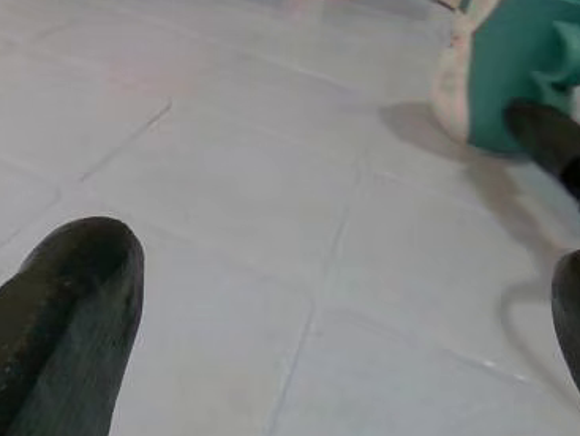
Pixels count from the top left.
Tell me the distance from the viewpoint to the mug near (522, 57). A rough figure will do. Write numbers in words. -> thirty-three centimetres
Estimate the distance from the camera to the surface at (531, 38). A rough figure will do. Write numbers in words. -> thirty-three centimetres
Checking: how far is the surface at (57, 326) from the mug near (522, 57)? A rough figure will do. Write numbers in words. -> thirty-two centimetres
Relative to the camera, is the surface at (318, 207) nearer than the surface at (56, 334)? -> no
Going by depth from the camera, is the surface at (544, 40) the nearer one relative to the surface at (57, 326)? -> no
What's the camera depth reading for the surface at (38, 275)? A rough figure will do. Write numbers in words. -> eight centimetres
